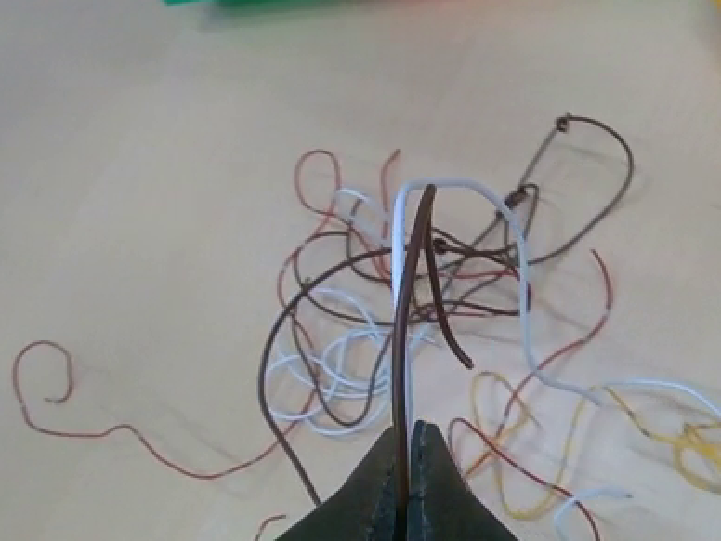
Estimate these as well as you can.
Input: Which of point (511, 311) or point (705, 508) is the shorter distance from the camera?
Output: point (705, 508)
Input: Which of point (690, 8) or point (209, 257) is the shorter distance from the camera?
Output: point (690, 8)
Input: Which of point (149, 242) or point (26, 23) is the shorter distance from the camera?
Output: point (149, 242)
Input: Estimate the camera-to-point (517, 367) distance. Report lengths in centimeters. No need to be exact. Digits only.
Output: 32
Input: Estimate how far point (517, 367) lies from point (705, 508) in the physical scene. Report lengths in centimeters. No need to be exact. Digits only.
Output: 10
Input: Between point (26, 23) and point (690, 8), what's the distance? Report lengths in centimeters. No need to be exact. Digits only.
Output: 48
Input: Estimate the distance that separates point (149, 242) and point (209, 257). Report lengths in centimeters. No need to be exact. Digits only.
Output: 5
